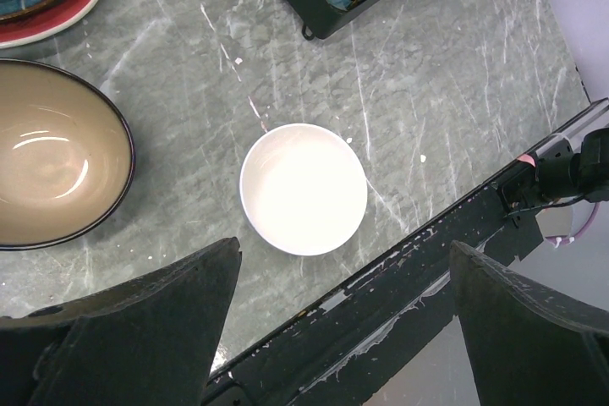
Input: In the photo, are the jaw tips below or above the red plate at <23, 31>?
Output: Below
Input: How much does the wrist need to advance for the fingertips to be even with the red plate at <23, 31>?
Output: 18.5 centimetres
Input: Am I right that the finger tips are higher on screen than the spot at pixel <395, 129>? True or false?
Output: False
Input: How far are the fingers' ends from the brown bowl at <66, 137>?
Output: 27.0 centimetres
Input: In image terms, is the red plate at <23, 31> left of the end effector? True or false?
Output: True
